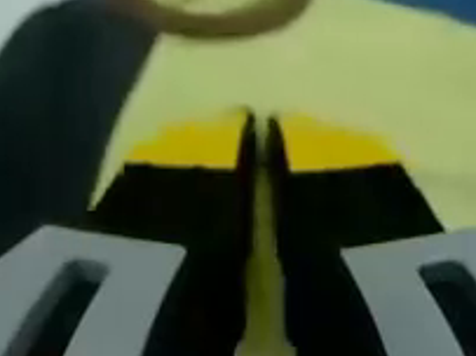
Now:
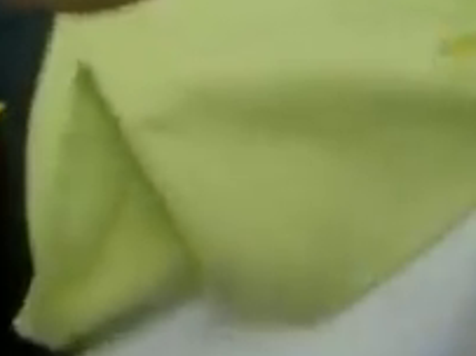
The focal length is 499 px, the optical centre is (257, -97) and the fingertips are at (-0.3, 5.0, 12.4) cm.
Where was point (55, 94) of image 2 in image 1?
[141, 119]
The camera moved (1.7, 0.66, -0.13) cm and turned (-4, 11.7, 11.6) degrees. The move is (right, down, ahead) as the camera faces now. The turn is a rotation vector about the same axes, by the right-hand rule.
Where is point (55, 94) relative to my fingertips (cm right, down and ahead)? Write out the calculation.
Match in image 1: (141, 119)
Lens distortion: too large to triangulate
Estimated depth ≈ 19.5 cm
Right of the camera ≈ -8.9 cm
Down from the camera ≈ 8.4 cm
Offset = (right, down, depth) − fingertips = (-8.9, 8.4, 19.5) − (-0.3, 5.0, 12.4) = (-8.6, 3.4, 7.1) cm
If I closed now, would that point be between the fingertips? no
